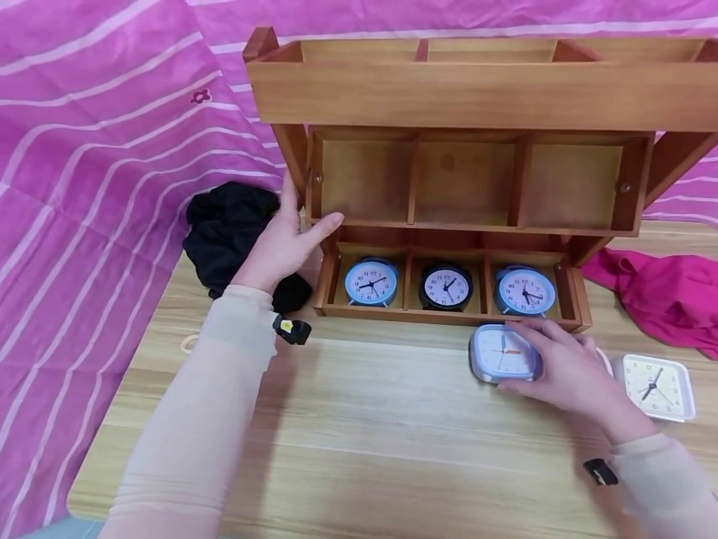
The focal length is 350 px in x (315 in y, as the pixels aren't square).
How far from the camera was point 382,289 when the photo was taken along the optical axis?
0.579 m

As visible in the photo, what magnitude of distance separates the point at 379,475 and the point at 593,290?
0.473 meters

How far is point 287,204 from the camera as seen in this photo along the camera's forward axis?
0.437 metres

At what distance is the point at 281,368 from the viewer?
22.00 inches

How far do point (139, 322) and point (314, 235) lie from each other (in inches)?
15.65

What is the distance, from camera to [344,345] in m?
0.573

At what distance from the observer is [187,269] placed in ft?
2.153

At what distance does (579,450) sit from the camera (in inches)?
18.12

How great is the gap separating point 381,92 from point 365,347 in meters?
0.417

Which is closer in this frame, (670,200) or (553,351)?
(553,351)

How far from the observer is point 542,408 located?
0.496 meters

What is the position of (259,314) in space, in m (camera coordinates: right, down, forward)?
(-0.104, 0.052, 0.371)

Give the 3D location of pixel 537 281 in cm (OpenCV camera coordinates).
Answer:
(29.2, 2.2, 55.5)

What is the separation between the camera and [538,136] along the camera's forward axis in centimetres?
38.4

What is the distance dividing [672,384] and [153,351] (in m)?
0.784

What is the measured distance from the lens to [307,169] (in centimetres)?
42.8

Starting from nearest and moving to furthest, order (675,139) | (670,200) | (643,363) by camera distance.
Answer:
(675,139)
(643,363)
(670,200)

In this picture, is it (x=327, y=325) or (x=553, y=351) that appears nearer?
(x=553, y=351)

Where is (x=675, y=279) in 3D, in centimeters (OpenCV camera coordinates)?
(44.0, 1.5, 46.1)

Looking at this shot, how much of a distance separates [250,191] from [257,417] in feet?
1.414

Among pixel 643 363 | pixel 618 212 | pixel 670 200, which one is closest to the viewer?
pixel 618 212

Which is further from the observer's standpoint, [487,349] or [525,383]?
[487,349]

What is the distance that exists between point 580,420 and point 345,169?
0.518m
